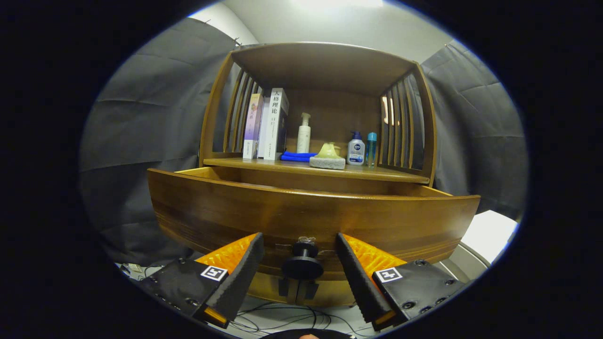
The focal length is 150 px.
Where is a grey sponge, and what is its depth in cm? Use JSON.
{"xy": [323, 163], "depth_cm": 30.1}
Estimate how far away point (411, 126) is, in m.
0.345
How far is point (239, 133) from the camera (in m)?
0.467
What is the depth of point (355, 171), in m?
0.312
